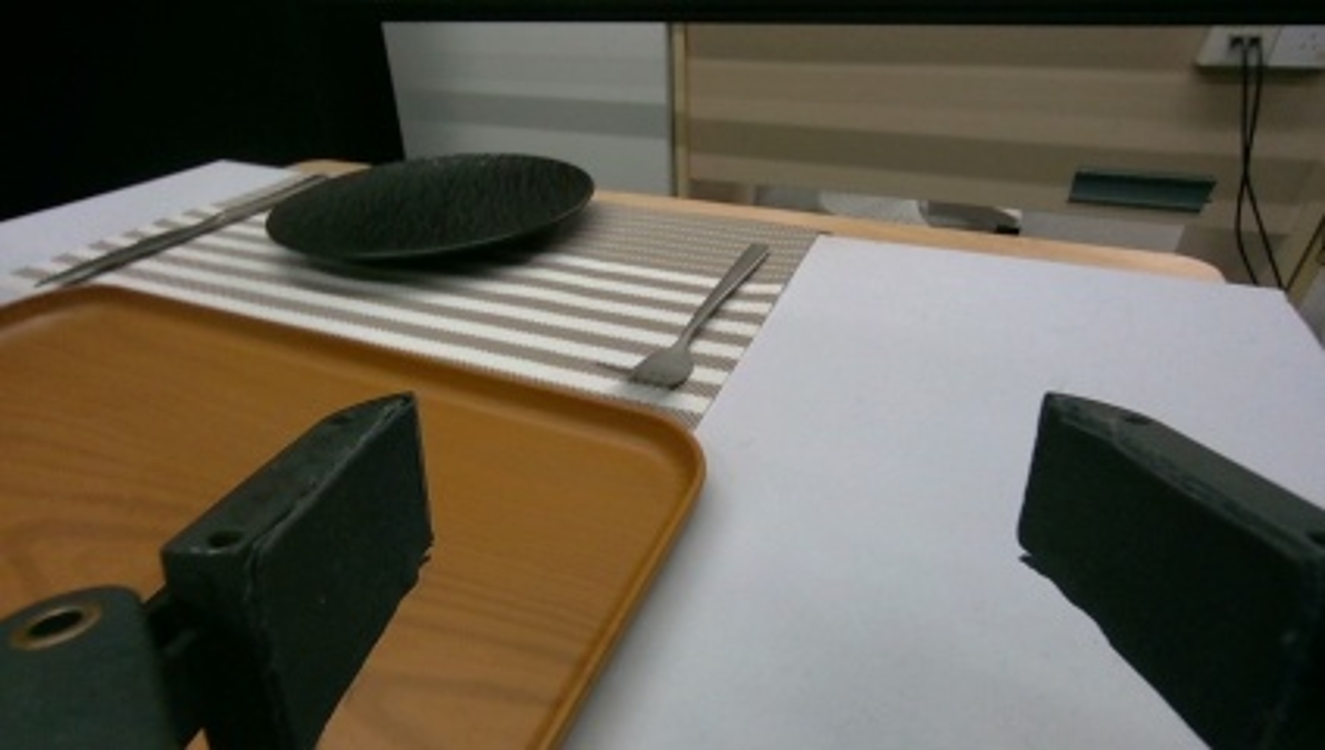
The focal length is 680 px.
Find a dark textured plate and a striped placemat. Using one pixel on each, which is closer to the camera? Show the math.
Dark textured plate: at (410, 210), depth ≈ 46.8 cm
Striped placemat: at (548, 314), depth ≈ 34.7 cm
Comparison: 34.7 < 46.8
Answer: striped placemat
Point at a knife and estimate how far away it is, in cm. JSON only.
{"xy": [148, 245], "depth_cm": 44.8}
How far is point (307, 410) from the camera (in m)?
0.274
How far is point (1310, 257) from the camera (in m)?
1.156
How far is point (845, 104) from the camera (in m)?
1.355
